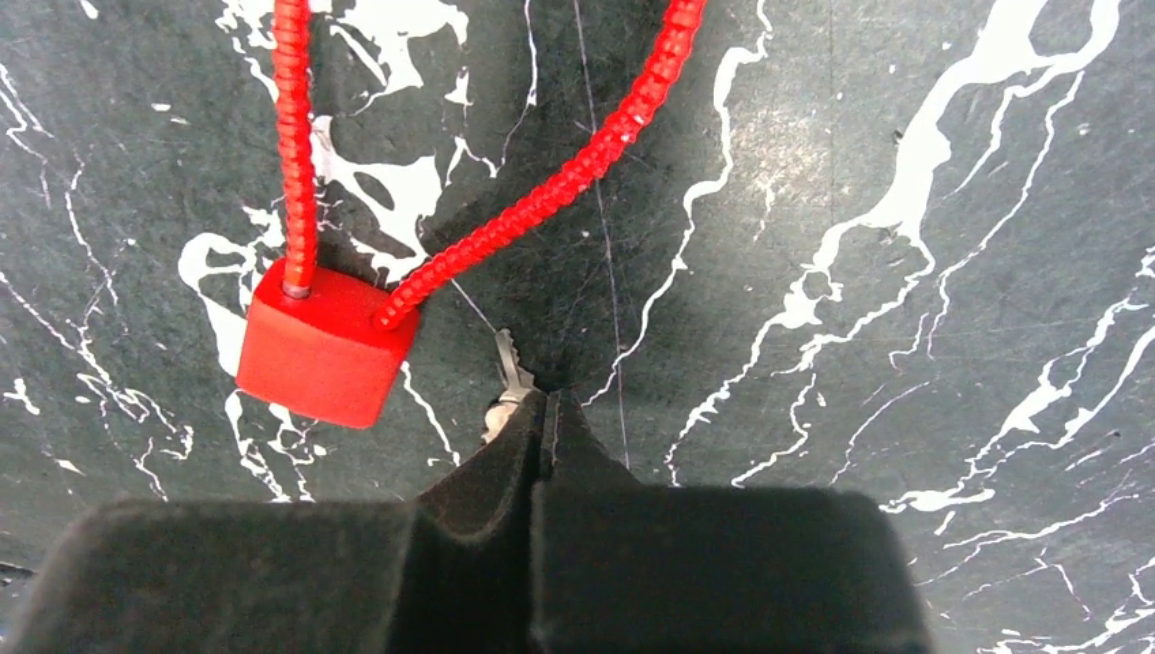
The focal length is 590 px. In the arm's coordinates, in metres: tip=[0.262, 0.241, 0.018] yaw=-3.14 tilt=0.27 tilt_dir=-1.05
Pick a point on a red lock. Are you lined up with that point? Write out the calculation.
Red lock: at (323, 357)
Where the gripper would land: (550, 390)
Gap right in the picture ≈ -0.045 m
Gap up in the picture ≈ 0.024 m
Picture right, in the arm's axes = (cos(yaw), sin(yaw)) = (cos(-3.14), sin(-3.14)) = (-1.000, -0.002)
Picture up, in the arm's axes = (-sin(yaw), cos(yaw)) = (0.002, -1.000)
Move = gap right · picture right + gap up · picture up = -0.045 · (-1.000, -0.002) + 0.024 · (0.002, -1.000) = (0.045, -0.024) m
Goal = tip + move = (0.262, 0.241) + (0.045, -0.024) = (0.307, 0.217) m
Distance to move = √(0.045² + (-0.024)²) = 0.051 m
Lined up (within 0.02 m)? 0.051 ≥ 0.02, so no
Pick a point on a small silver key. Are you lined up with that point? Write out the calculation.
Small silver key: at (515, 378)
Where the gripper would land: (550, 390)
Gap right in the picture ≈ -0.008 m
Gap up in the picture ≈ 0.005 m
Picture right, in the arm's axes = (cos(yaw), sin(yaw)) = (cos(-3.14), sin(-3.14)) = (-1.000, -0.002)
Picture up, in the arm's axes = (-sin(yaw), cos(yaw)) = (0.002, -1.000)
Move = gap right · picture right + gap up · picture up = -0.008 · (-1.000, -0.002) + 0.005 · (0.002, -1.000) = (0.008, -0.005) m
Goal = tip + move = (0.262, 0.241) + (0.008, -0.005) = (0.270, 0.236) m
Distance to move = √(0.008² + (-0.005)²) = 0.009 m
Lined up (within 0.02 m)? 0.009 < 0.02, so yes
